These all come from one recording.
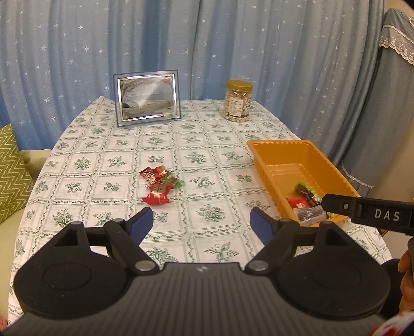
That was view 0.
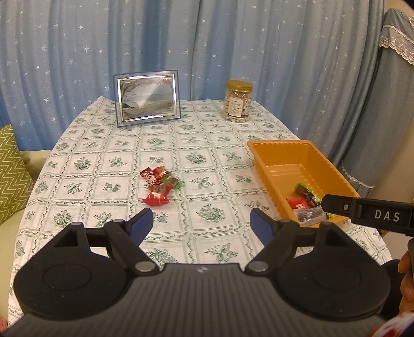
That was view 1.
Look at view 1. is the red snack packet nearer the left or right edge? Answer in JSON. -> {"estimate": "right"}
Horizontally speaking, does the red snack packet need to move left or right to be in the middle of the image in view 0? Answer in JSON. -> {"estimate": "left"}
